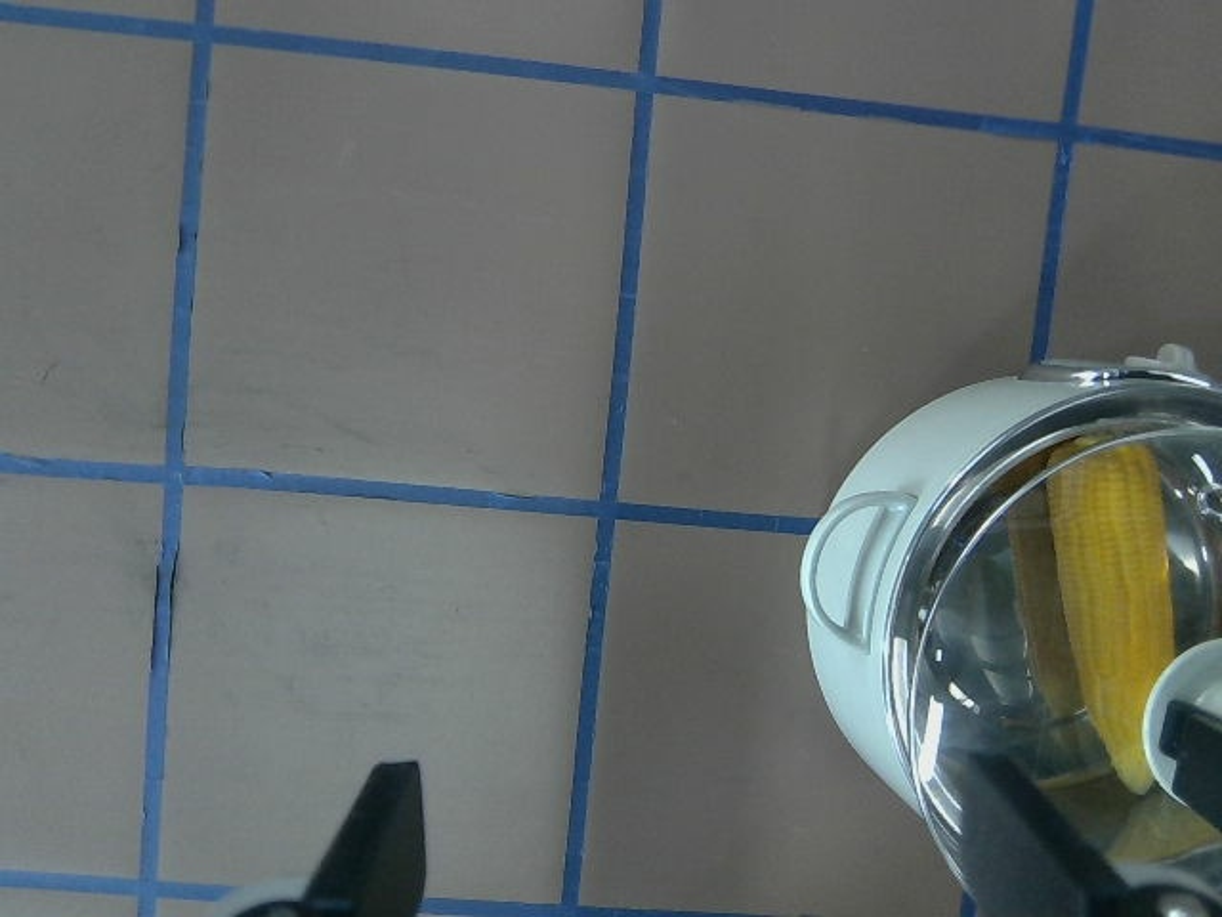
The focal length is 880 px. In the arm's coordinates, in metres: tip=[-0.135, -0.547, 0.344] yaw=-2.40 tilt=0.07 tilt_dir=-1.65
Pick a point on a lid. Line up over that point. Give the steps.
Lid: pixel (1079, 600)
Going straight down, the gripper lands at: (606, 528)
Error right in the image ~ 0.234 m
Error up in the image ~ -0.030 m
Image right, in the arm's axes = (cos(yaw), sin(yaw)) = (cos(-2.40), sin(-2.40)) = (-0.737, -0.675)
Image up, in the arm's axes = (-sin(yaw), cos(yaw)) = (0.675, -0.737)
Move = error right * image right + error up * image up = 0.234 * (-0.737, -0.675) + (-0.030) * (0.675, -0.737) = (-0.193, -0.136) m
Goal = tip + move = (-0.135, -0.547) + (-0.193, -0.136) = (-0.328, -0.683) m
Distance to move = sqrt((-0.193)**2 + (-0.136)**2) = 0.236 m
Lined up to begin with (within 0.02 m)? 0.236 >= 0.02, so no
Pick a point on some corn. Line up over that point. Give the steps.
Corn: pixel (1104, 501)
Going straight down, the gripper lands at: (606, 528)
Error right in the image ~ 0.238 m
Error up in the image ~ 0.020 m
Image right, in the arm's axes = (cos(yaw), sin(yaw)) = (cos(-2.40), sin(-2.40)) = (-0.737, -0.675)
Image up, in the arm's axes = (-sin(yaw), cos(yaw)) = (0.675, -0.737)
Move = error right * image right + error up * image up = 0.238 * (-0.737, -0.675) + 0.020 * (0.675, -0.737) = (-0.162, -0.175) m
Goal = tip + move = (-0.135, -0.547) + (-0.162, -0.175) = (-0.297, -0.722) m
Distance to move = sqrt((-0.162)**2 + (-0.175)**2) = 0.238 m
Lined up to begin with (within 0.02 m)? 0.238 >= 0.02, so no
